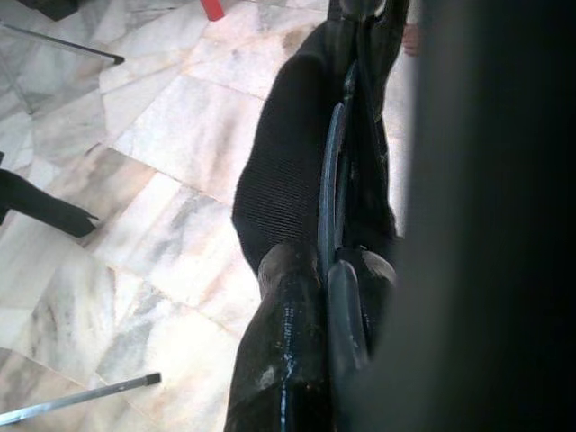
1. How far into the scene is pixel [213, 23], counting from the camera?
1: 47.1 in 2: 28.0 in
1
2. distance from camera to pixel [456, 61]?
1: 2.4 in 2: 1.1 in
1
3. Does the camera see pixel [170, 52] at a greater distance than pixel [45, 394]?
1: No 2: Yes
2
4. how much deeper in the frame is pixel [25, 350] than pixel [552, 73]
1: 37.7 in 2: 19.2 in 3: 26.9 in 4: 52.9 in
1
